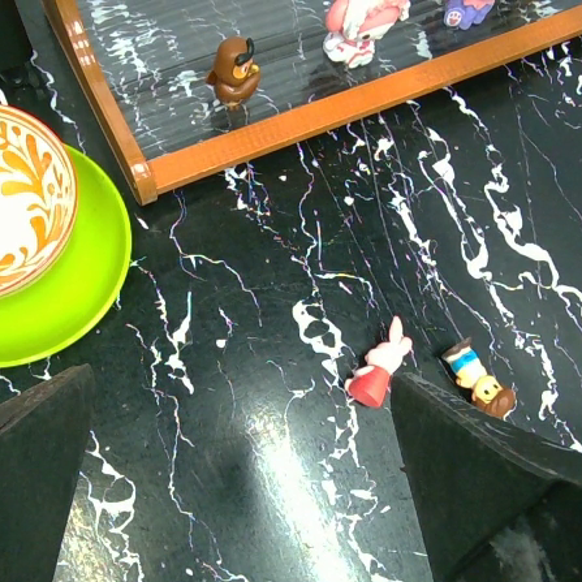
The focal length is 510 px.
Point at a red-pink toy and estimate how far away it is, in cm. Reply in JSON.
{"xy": [380, 371], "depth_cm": 30.6}
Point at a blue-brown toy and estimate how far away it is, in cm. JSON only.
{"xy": [475, 378], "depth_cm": 31.5}
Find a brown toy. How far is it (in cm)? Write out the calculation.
Location: (232, 72)
Edge pixels: (224, 103), (248, 38)
Span in the image = √((248 - 224)² + (103 - 38)²) = 69 px
True span ≈ 4.1 cm
Distance from the camera = focal length · true span / span in the image = 510 · 4.1 / 69 = 30.3 cm
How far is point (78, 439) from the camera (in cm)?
13.5
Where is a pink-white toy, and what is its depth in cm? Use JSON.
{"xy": [361, 20], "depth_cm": 31.4}
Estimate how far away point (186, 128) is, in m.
0.355
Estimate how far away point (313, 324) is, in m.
0.329
